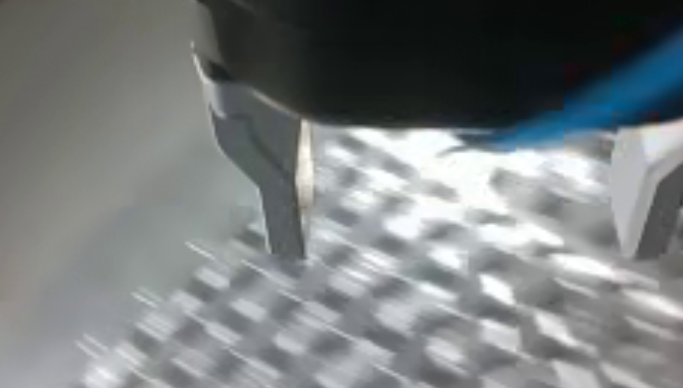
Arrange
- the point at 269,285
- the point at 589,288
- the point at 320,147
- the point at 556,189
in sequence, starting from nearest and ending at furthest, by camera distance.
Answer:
the point at 589,288
the point at 556,189
the point at 269,285
the point at 320,147

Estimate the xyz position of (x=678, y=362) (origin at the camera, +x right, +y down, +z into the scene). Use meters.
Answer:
(0.067, 0.034, 0.177)

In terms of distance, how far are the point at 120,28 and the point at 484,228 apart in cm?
180.1

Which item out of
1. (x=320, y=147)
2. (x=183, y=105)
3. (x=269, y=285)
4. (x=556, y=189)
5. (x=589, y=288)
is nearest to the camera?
(x=589, y=288)

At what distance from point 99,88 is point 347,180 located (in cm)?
161.9

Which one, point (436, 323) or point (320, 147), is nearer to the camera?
point (436, 323)

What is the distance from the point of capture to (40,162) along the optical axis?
1.709m

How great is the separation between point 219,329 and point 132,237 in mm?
58

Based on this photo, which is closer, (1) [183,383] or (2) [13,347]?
(1) [183,383]

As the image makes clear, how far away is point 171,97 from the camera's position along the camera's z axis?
1.655 meters

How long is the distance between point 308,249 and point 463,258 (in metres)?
0.046

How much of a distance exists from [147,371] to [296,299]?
0.044 meters

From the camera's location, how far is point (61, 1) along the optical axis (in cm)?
214.0

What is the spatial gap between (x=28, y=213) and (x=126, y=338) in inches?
56.87

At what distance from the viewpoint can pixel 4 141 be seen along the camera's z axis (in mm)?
1824

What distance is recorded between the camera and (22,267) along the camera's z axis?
1.517 meters

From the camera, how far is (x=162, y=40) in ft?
5.937

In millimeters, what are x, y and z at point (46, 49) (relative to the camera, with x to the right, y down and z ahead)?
(-636, -312, 2013)

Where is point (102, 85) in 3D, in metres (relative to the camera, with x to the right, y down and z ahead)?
(-0.461, -0.211, 1.795)

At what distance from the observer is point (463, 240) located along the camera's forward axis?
8.76 inches

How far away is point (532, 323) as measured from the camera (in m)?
0.198

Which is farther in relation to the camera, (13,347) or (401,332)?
(13,347)

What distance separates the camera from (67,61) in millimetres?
1934
